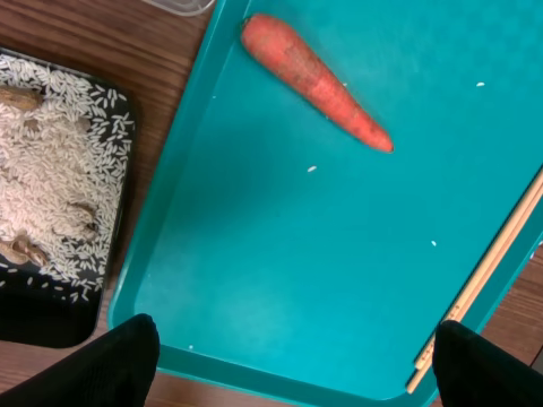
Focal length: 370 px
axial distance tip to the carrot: 7 in
